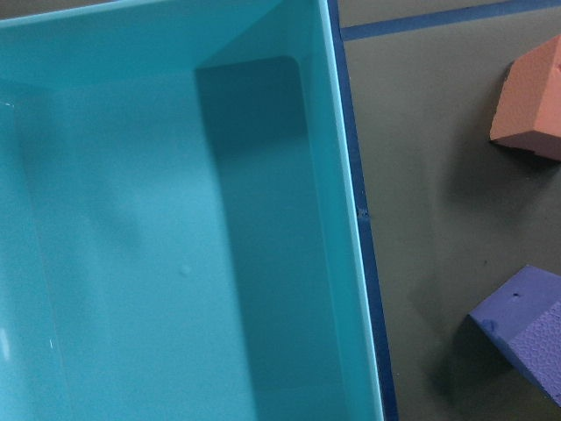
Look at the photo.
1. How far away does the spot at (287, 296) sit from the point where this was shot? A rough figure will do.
That's 0.32 m.
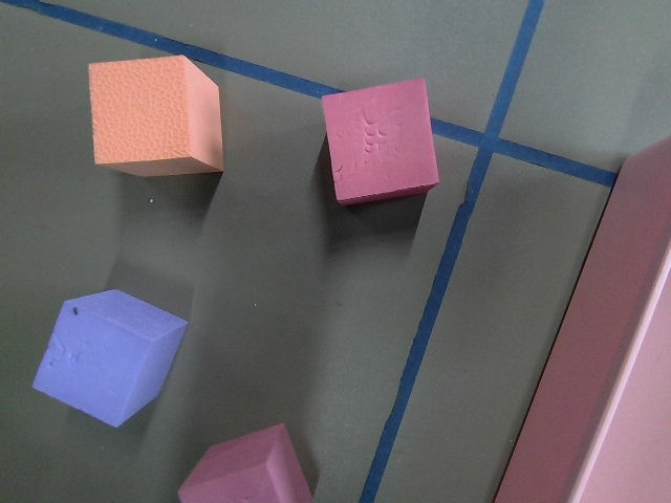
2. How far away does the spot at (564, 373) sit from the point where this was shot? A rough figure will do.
That's 0.30 m.
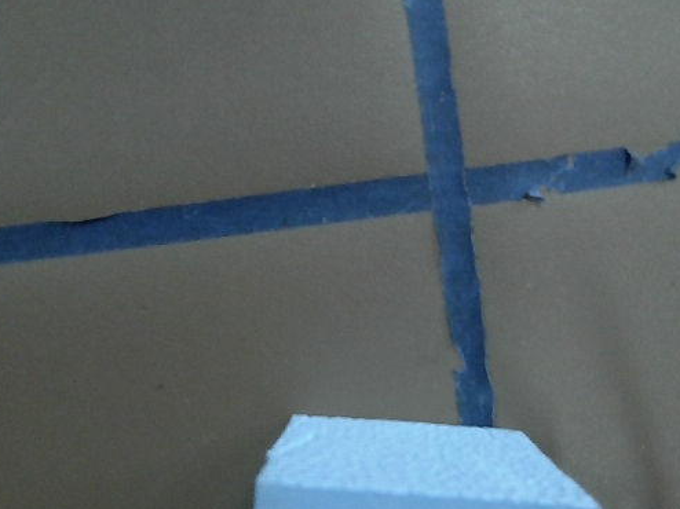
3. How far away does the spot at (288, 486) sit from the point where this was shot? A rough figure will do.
That's 0.11 m.
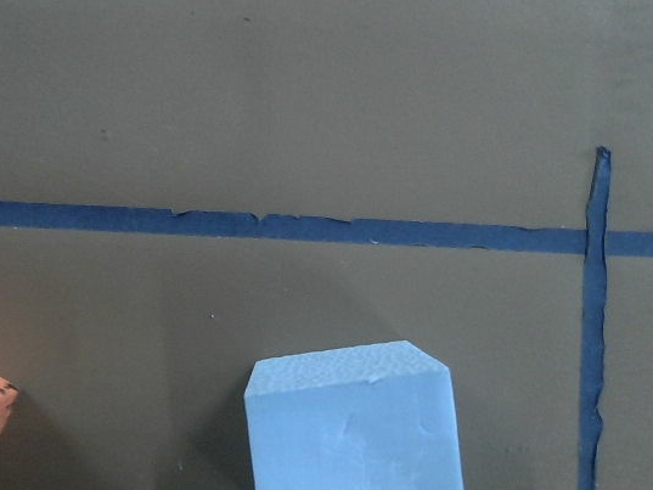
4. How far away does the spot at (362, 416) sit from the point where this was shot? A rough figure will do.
That's 0.16 m.
